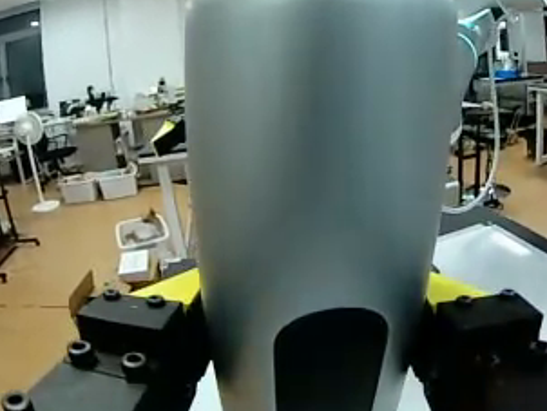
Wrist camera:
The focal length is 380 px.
(1) Estimate the camera's range to the probe at pixel (314, 250).
A) 35 mm
B) 49 mm
C) 70 mm
D) 24 mm
Solution: C
(2) So how far away from us is the spot at pixel (162, 174) in this picture?
A) 1693 mm
B) 899 mm
Solution: A
(3) Distance from the probe at pixel (314, 250) to the spot at pixel (20, 40)?
A) 6225 mm
B) 11718 mm
Solution: A
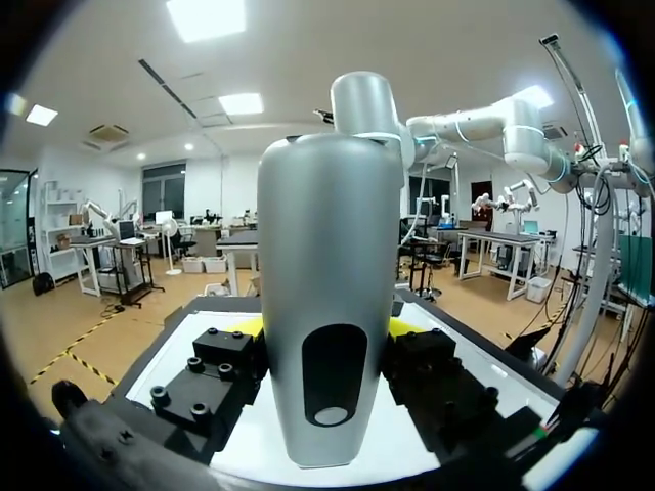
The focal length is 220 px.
(4) Estimate the camera's range to the probe at pixel (329, 298).
A) 70 mm
B) 39 mm
Solution: A
(5) So how far away from us is the spot at pixel (488, 341) in this picture?
A) 307 mm
B) 451 mm
C) 210 mm
Solution: A
(6) Distance from the probe at pixel (329, 298) to the spot at pixel (248, 89)?
A) 1402 mm
B) 3037 mm
Solution: B
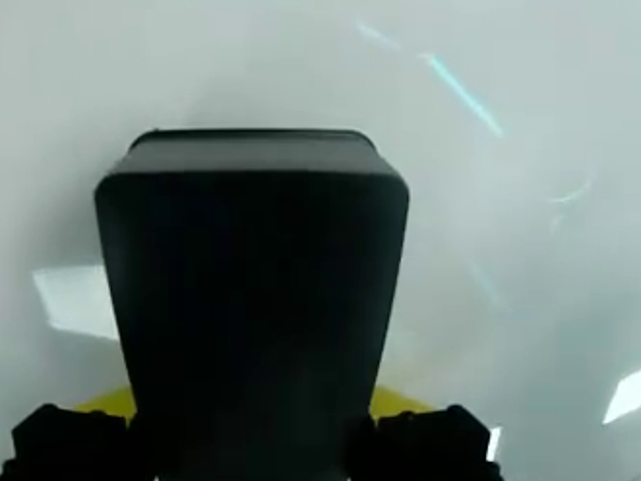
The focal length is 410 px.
(7) Estimate the camera's range to the spot at pixel (403, 152).
A) 190 mm
B) 91 mm
Solution: B
(8) So how far away from us is the eraser at pixel (254, 324) in this picture?
A) 138 mm
B) 69 mm
Solution: B
(9) Distance from the spot at pixel (564, 369) to the eraser at pixel (254, 324)?
A) 389 mm
B) 116 mm
C) 260 mm
D) 174 mm
Solution: B
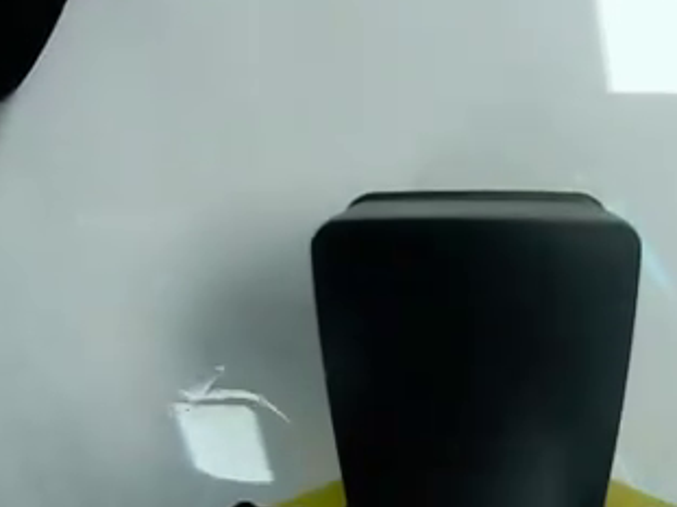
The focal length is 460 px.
(10) Estimate the camera's range to the dark eraser at pixel (477, 416).
A) 68 mm
B) 47 mm
Solution: A
(11) So how far away from us is the spot at pixel (436, 103) in this picture?
A) 93 mm
B) 57 mm
Solution: A
(12) Distance from the dark eraser at pixel (477, 416) to the spot at pixel (229, 305)?
A) 122 mm
B) 40 mm
C) 23 mm
D) 70 mm
Solution: D
